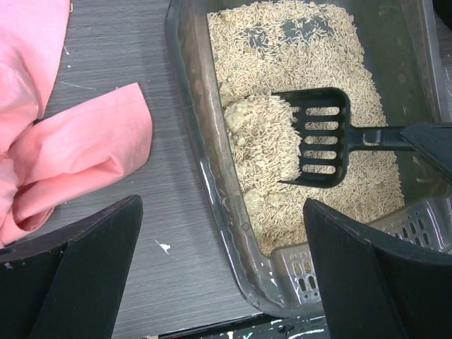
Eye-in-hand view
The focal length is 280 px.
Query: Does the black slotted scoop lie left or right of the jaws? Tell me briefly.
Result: The black slotted scoop? right.
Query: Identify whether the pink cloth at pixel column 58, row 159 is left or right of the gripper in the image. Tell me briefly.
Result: The pink cloth? left.
